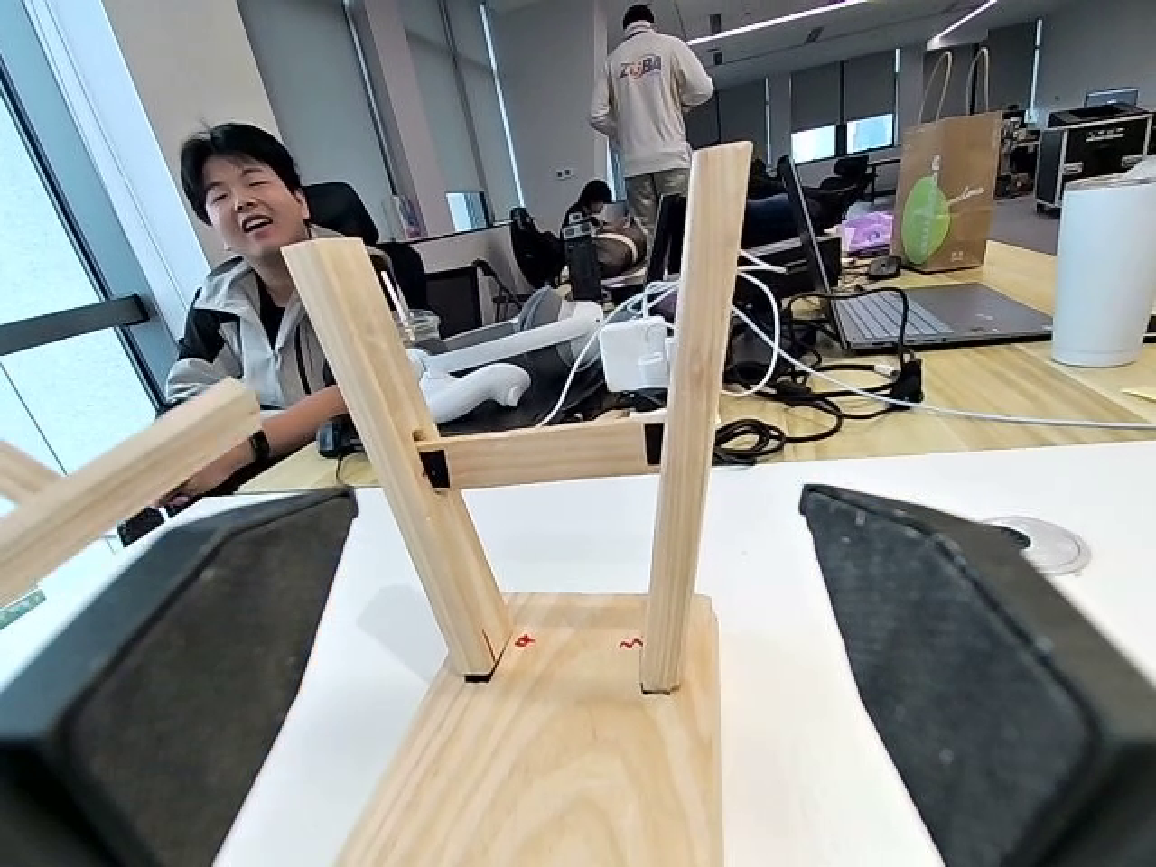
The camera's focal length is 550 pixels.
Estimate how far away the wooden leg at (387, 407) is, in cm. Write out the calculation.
True span ≈ 20.9 cm
Opposite edges: (319, 241), (494, 667)
Span in the image = √((494 − 319)² + (667 − 241)²) = 461 px
Distance = focal length × true span ÷ span in the image = 550 × 20.9 ÷ 461 = 24.9 cm
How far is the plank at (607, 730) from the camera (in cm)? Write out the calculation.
True span ≈ 13.6 cm
Opposite edges: (410, 730), (717, 730)
Span in the image = 717 − 410 = 307 px
Distance = focal length × true span ÷ span in the image = 550 × 13.6 ÷ 307 = 24.4 cm
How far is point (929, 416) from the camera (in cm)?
51.3
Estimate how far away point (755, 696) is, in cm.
26.4
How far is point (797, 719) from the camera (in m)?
0.25
